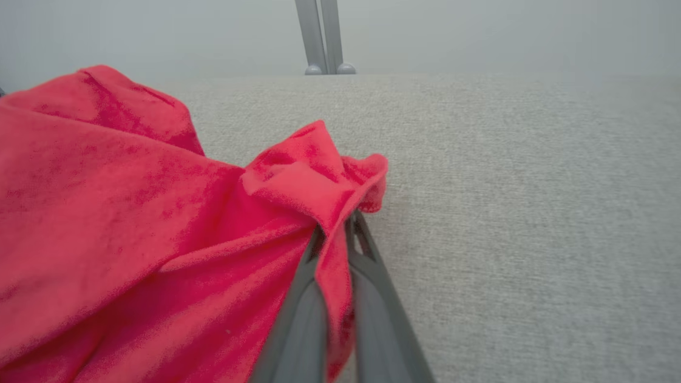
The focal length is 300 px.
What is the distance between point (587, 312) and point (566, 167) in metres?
0.10

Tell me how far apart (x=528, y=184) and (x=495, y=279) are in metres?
0.07

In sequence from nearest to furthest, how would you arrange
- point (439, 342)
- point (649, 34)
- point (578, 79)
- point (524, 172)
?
point (439, 342)
point (524, 172)
point (578, 79)
point (649, 34)

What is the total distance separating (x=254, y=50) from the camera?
2.064ft

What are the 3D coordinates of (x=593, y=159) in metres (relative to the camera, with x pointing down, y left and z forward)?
(-0.020, -0.162, 0.193)

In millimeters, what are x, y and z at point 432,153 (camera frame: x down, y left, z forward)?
(-26, -63, 209)

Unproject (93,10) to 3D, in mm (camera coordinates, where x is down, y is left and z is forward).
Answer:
(-396, 538, 611)

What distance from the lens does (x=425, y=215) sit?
17.3cm

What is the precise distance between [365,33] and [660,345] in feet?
1.92

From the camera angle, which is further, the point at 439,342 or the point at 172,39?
the point at 172,39

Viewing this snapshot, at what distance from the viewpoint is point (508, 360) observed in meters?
0.12

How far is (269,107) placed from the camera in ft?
0.91

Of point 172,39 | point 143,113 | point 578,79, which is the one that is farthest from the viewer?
point 172,39

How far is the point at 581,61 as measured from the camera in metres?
0.54

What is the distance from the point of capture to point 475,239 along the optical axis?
160 mm

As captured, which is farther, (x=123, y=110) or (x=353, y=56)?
(x=353, y=56)

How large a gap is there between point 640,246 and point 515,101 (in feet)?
0.48

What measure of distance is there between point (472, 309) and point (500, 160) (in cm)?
10.6

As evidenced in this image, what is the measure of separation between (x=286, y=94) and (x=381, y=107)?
10.0cm

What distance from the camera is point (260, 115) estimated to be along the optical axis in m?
0.27

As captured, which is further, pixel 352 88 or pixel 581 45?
pixel 581 45

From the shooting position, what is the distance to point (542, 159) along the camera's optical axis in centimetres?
19.6

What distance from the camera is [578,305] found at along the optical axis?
13.4 cm
